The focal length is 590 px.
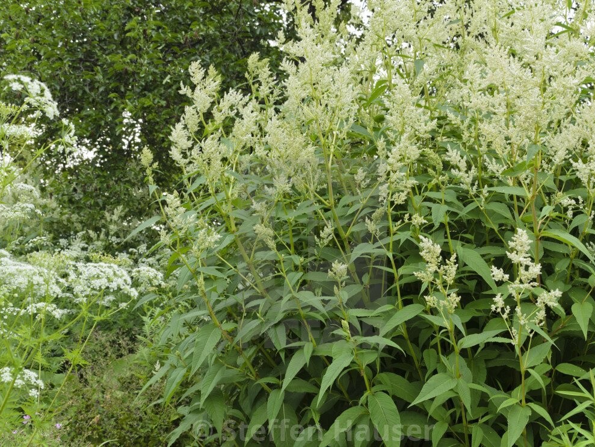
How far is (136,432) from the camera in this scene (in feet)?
13.8

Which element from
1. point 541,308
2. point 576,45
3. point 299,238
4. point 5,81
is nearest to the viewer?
point 541,308

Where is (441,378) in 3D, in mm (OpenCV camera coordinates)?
(596, 642, 2417)

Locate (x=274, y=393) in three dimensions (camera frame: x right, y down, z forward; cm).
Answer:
(-11, 80, 276)

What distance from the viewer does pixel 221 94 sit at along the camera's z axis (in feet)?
21.9

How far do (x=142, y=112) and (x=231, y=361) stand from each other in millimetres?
4771

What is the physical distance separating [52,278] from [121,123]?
4.73 metres

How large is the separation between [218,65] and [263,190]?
381cm

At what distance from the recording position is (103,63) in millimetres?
7174

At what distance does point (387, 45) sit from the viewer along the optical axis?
327cm

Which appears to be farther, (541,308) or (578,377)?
(578,377)

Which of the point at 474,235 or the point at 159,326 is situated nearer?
the point at 474,235

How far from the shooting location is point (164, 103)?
6710 mm

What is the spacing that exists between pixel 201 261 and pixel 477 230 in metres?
1.47

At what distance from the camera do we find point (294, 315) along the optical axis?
2.91 meters

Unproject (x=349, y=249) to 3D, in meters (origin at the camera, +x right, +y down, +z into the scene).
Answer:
(0.26, 0.13, 2.92)

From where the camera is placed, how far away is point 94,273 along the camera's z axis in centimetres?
285

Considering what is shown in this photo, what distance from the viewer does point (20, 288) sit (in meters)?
3.24

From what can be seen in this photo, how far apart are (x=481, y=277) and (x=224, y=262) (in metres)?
1.41

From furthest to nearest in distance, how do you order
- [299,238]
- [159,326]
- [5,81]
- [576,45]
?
[5,81], [159,326], [299,238], [576,45]

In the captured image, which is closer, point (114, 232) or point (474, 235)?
point (474, 235)

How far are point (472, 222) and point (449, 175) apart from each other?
0.96ft

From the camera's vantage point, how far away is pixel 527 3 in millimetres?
2823
